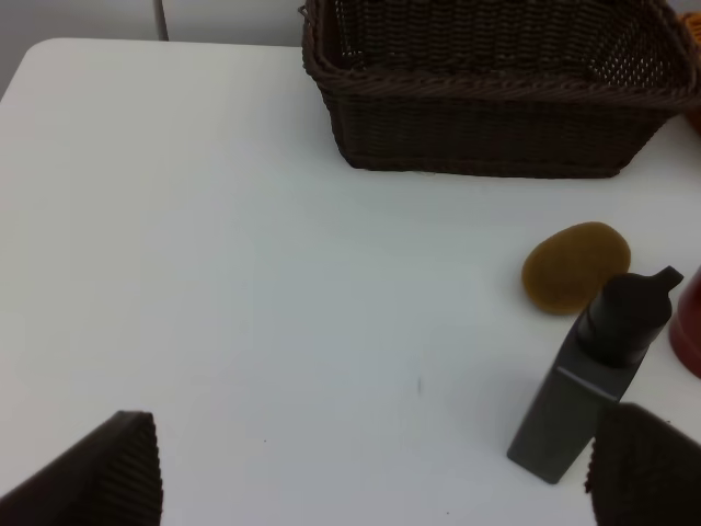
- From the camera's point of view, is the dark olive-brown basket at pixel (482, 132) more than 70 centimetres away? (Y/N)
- N
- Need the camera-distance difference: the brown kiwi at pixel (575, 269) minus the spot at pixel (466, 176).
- about -13.5 centimetres
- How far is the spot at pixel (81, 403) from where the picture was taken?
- about 44.7 centimetres
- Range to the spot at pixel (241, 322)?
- about 49.7 centimetres
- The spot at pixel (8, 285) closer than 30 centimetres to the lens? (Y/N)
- N
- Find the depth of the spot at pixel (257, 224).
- about 56.6 centimetres
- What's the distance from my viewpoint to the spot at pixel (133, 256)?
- about 53.5 centimetres
